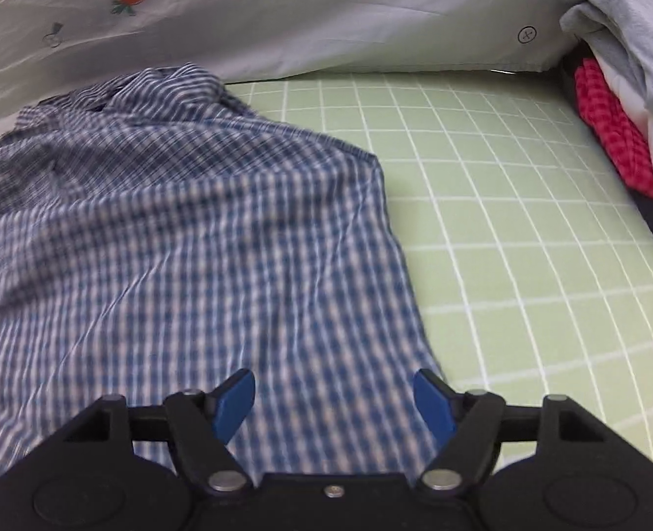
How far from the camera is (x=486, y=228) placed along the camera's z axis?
0.801ft

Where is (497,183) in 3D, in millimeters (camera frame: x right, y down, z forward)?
(140, -69, 273)

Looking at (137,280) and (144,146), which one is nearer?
(137,280)

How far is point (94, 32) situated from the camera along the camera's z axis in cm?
31.3

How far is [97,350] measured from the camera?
181 mm

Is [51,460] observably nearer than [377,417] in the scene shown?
Yes

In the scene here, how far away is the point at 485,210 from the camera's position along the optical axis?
10.03 inches

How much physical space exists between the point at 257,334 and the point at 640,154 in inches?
14.11

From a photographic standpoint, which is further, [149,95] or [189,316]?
[149,95]

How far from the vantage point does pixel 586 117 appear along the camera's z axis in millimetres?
291

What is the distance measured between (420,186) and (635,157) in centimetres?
21.6

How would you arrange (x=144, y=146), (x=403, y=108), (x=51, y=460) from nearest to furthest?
1. (x=51, y=460)
2. (x=144, y=146)
3. (x=403, y=108)

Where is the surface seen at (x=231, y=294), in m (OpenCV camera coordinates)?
(-0.054, 0.016, 0.202)

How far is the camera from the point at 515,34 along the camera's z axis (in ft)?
0.993

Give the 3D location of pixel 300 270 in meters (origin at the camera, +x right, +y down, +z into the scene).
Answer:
(-0.015, 0.003, 0.208)

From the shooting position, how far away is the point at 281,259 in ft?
0.701

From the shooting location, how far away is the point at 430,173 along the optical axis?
280mm

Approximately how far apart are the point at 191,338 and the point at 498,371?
0.172 metres

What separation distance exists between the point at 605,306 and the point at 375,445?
0.189 meters

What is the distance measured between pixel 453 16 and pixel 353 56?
11.8 centimetres

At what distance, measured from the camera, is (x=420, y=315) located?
195mm

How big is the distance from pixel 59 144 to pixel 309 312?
0.943 ft

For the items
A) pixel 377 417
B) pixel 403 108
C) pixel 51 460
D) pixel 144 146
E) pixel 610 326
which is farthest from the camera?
pixel 403 108
